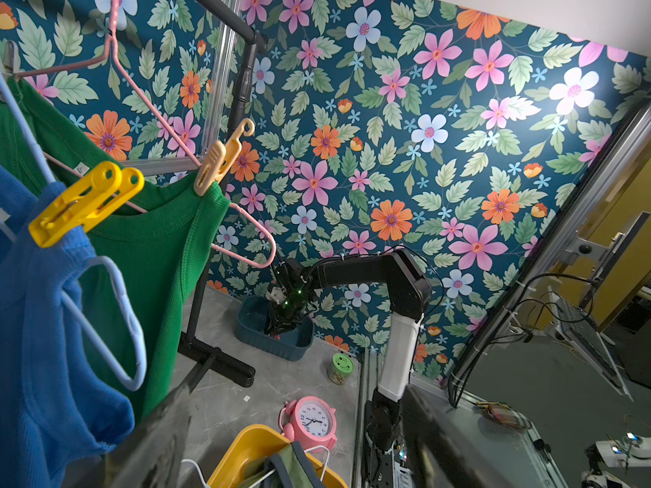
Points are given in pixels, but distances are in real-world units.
Straight-line distance, the spot at pixel (462, 416) to the spot at pixel (507, 45)? Answer: about 34.8 inches
Compute the depth of the spot at pixel (436, 29) in camera coordinates. Answer: about 28.1 inches
What's the z-distance of the spot at pixel (23, 84) from the camera? Answer: about 10.4 inches
which of the spot at pixel (462, 416) and the spot at pixel (507, 45) does the camera see from farther away Answer: the spot at pixel (507, 45)
